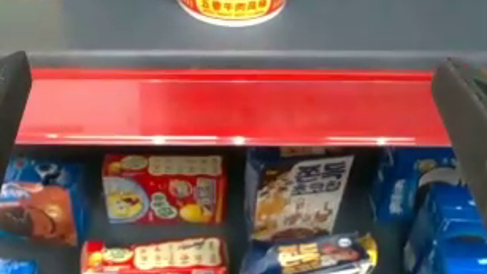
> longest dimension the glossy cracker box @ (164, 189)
0.149 m
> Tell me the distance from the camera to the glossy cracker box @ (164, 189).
0.634 m
